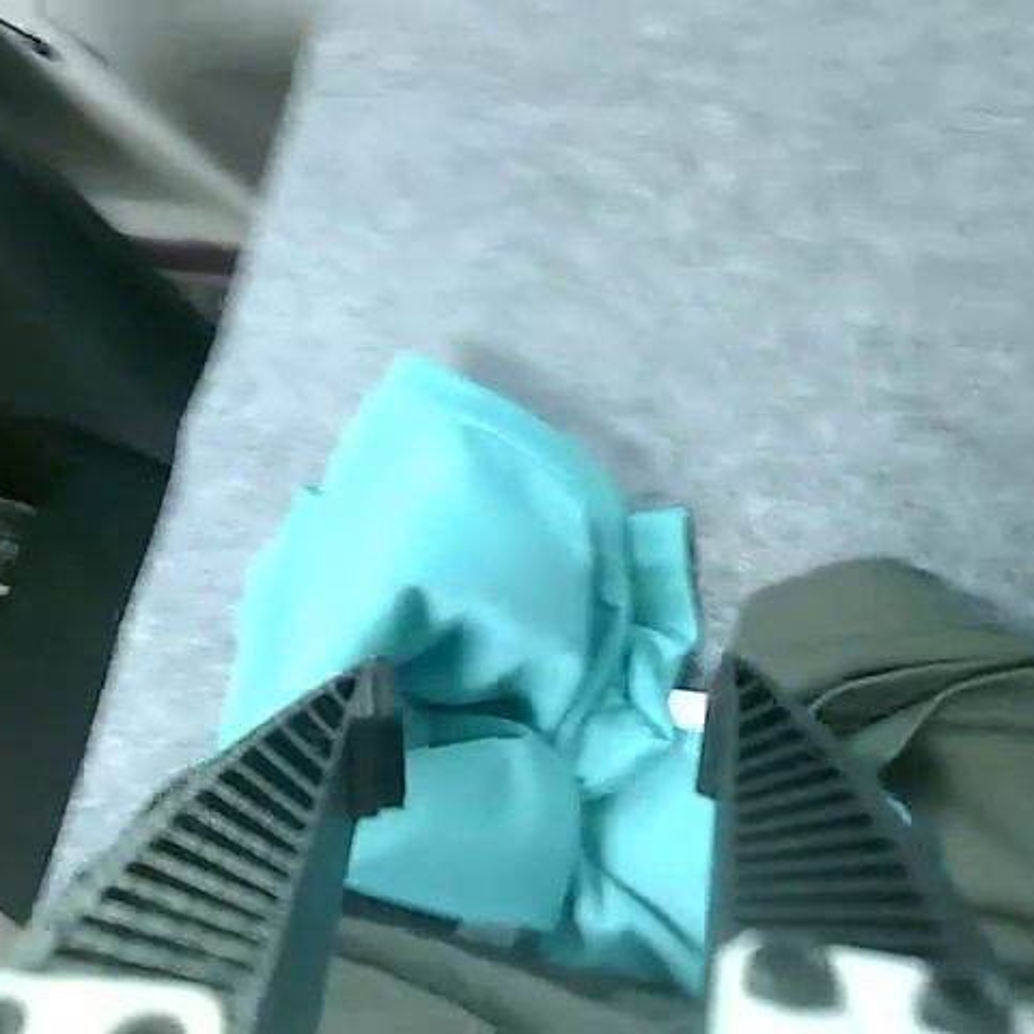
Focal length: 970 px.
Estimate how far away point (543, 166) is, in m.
0.337
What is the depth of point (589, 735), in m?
0.269
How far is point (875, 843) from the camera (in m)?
0.091
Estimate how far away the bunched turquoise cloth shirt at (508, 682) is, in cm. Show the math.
Physical size: about 12.6 cm
Opposite edges: (425, 912), (592, 454)
Size in pixels = sqrt((592 - 425)^2 + (912 - 454)^2) = 487 px
Depth = focal length * physical size / size in pixels = 970 * 12.6 / 487 = 25.1 cm
